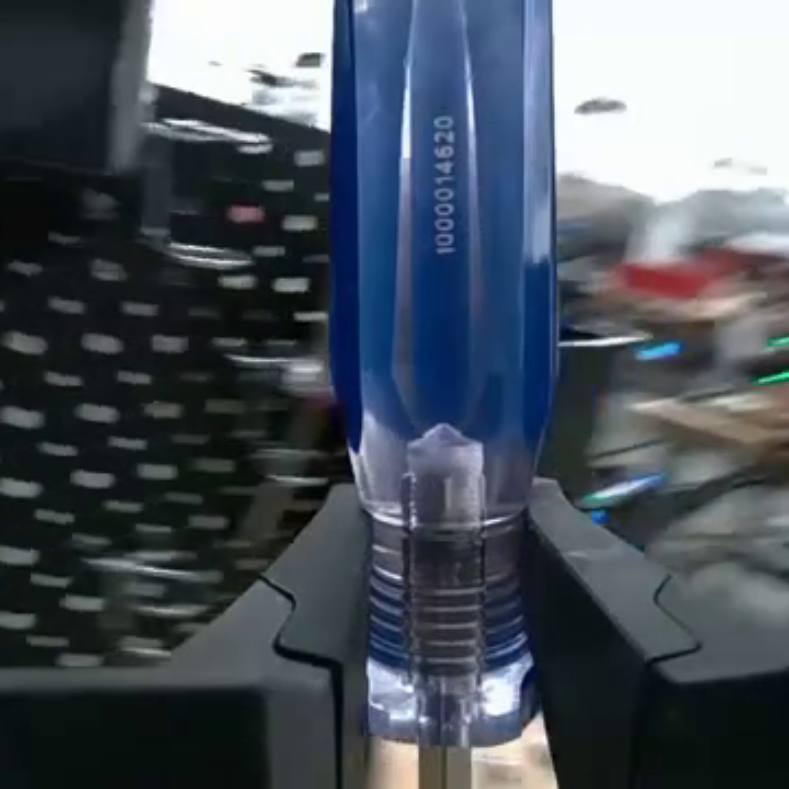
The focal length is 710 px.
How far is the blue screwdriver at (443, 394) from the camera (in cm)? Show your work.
Physical span: about 2.8 cm
Endpoints: (338, 394), (551, 394)
Span in the image = 551 - 338 = 213 px
Depth = focal length * physical span / span in the image = 710 * 2.8 / 213 = 9.3 cm
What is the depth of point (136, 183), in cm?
23.9
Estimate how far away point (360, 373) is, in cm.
9.0
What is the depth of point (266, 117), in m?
0.26
